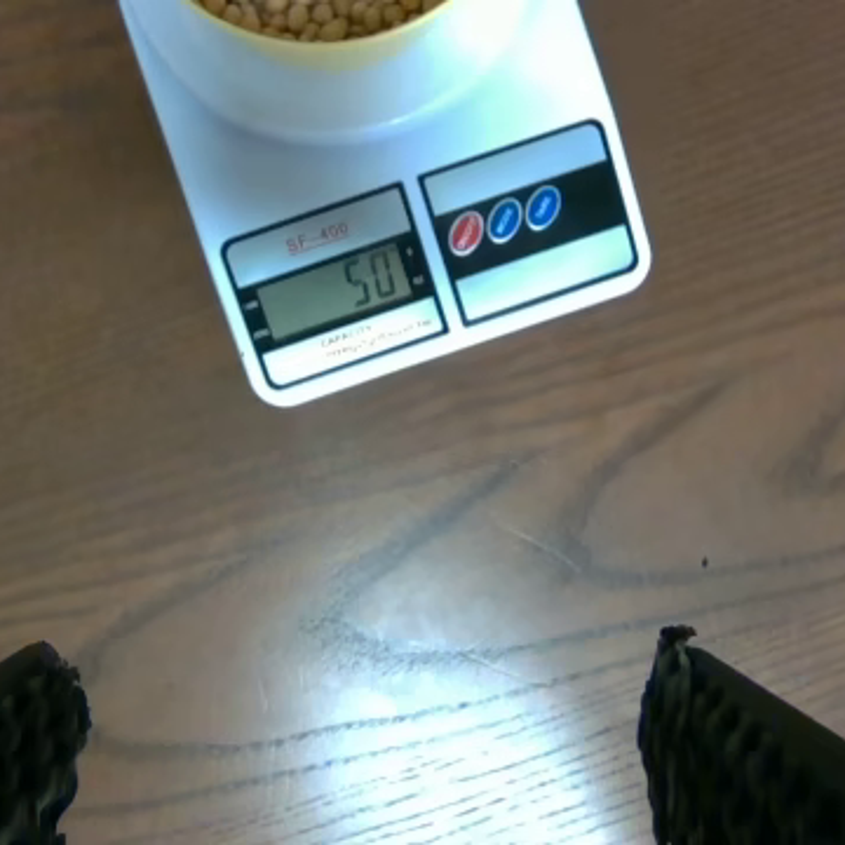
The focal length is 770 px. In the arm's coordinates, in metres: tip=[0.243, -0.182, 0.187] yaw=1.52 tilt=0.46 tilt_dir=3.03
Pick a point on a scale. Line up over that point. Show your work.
Scale: at (407, 259)
Where the gripper would land: (344, 512)
Error right in the image ≈ 0.020 m
Error up in the image ≈ 0.092 m
Image right, in the arm's axes = (cos(yaw), sin(yaw)) = (cos(1.52), sin(1.52)) = (0.051, 0.999)
Image up, in the arm's axes = (-sin(yaw), cos(yaw)) = (-0.999, 0.051)
Move = error right * image right + error up * image up = 0.020 * (0.051, 0.999) + 0.092 * (-0.999, 0.051) = (-0.091, 0.025) m
Goal = tip + move = (0.243, -0.182) + (-0.091, 0.025) = (0.152, -0.157) m
Distance to move = sqrt((-0.091)^2 + 0.025^2) = 0.094 m
Lined up already (within 0.02 m)? 0.094 >= 0.02, so no
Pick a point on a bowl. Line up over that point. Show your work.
Bowl: at (311, 48)
Where the gripper would land: (344, 512)
Error right in the image ≈ -0.012 m
Error up in the image ≈ 0.135 m
Image right, in the arm's axes = (cos(yaw), sin(yaw)) = (cos(1.52), sin(1.52)) = (0.051, 0.999)
Image up, in the arm's axes = (-sin(yaw), cos(yaw)) = (-0.999, 0.051)
Move = error right * image right + error up * image up = -0.012 * (0.051, 0.999) + 0.135 * (-0.999, 0.051) = (-0.135, -0.005) m
Goal = tip + move = (0.243, -0.182) + (-0.135, -0.005) = (0.108, -0.187) m
Distance to move = sqrt((-0.135)^2 + (-0.005)^2) = 0.135 m
Lined up already (within 0.02 m)? 0.135 >= 0.02, so no
